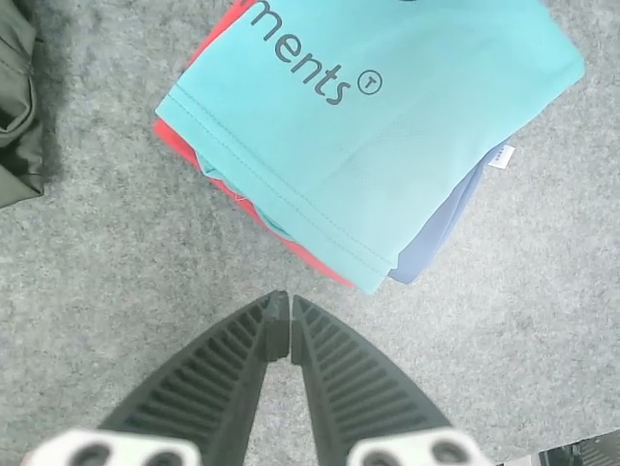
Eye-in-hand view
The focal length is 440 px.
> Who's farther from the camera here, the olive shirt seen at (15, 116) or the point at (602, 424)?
the point at (602, 424)
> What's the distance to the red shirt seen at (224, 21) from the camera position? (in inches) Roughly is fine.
~9 inches
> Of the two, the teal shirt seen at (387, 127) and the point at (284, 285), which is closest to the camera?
the teal shirt seen at (387, 127)
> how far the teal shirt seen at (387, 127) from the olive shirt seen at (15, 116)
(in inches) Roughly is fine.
~7 inches
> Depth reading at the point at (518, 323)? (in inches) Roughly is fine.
~12 inches
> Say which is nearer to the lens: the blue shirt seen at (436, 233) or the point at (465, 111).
the point at (465, 111)
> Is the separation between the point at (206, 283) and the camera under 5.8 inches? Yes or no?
no
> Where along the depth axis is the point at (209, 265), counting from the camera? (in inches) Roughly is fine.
~10 inches
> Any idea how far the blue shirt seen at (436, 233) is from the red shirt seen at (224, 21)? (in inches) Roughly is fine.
~6 inches
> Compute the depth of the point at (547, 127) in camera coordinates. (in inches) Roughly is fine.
~12 inches
